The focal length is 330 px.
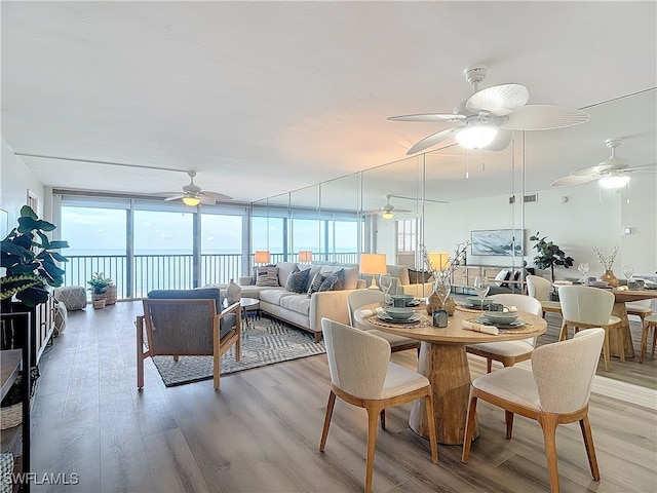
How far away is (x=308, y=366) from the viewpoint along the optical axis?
3400 millimetres

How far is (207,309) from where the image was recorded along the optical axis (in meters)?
2.84

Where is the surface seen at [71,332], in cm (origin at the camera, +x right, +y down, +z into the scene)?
(-358, 119, 459)

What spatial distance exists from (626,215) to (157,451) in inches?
155

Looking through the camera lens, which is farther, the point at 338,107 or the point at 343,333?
the point at 338,107

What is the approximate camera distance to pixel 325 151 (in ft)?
13.2

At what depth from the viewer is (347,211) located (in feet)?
23.1

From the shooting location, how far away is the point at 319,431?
2189 mm

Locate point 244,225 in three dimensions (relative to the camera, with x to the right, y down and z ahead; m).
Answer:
(-2.25, -0.57, 8.88)

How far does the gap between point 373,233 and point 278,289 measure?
200 cm

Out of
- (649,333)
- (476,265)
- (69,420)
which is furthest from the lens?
(476,265)

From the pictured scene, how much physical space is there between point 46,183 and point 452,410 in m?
7.60

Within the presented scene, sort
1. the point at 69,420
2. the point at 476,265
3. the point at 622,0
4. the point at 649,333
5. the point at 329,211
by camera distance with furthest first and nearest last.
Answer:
the point at 329,211 > the point at 476,265 > the point at 649,333 > the point at 69,420 > the point at 622,0

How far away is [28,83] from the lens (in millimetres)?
2314

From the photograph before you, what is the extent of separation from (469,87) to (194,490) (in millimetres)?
2976

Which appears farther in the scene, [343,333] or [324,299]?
[324,299]

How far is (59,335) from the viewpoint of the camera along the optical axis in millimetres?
4398

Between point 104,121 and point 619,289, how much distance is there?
4825mm

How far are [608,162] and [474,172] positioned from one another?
1.49m

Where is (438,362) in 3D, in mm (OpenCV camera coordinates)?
(712, 745, 2125)

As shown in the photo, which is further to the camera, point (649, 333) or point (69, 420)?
point (649, 333)

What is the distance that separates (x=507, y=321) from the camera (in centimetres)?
189

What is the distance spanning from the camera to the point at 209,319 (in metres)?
2.86
